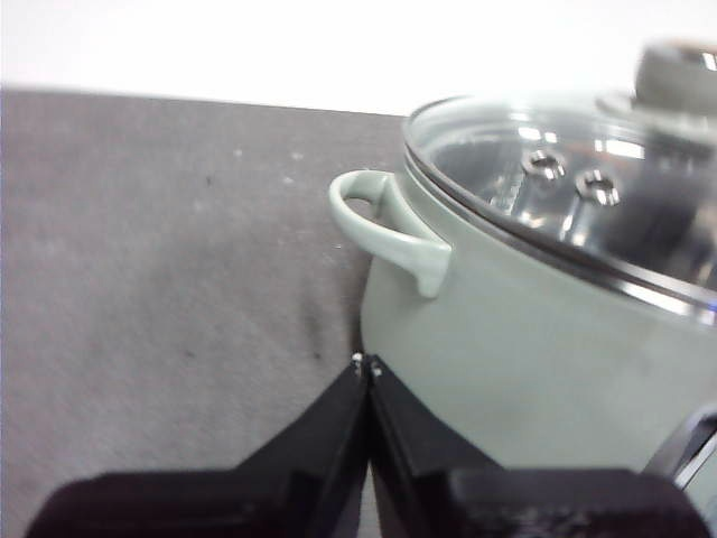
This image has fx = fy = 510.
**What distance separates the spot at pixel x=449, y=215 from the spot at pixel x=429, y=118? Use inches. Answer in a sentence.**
It comes to 3.7 inches.

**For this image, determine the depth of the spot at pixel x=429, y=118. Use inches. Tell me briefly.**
Roughly 10.7 inches.

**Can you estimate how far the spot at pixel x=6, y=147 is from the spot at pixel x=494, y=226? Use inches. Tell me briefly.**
Estimated: 20.0 inches.

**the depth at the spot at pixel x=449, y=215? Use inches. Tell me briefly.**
Around 7.7 inches.

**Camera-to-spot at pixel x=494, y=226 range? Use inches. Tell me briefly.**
Maybe 7.1 inches.

